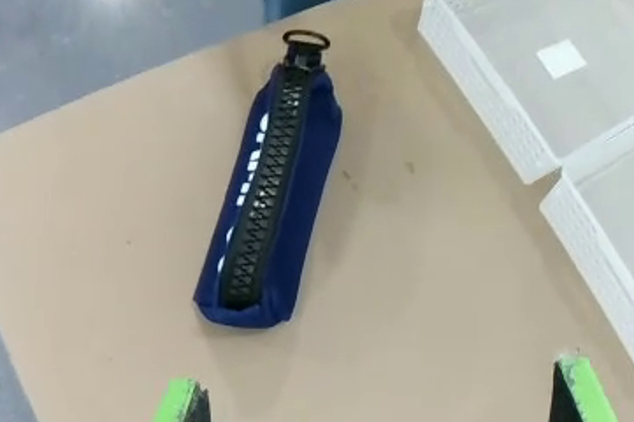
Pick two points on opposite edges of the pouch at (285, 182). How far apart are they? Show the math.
Real size ~ 7.6 cm
Opposite edges: (232, 169), (322, 192)
Apparent size = sqrt((322 - 232)**2 + (192 - 169)**2) = 93 px
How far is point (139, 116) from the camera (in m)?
0.542
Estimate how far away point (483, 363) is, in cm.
49.9
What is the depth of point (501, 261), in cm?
53.6
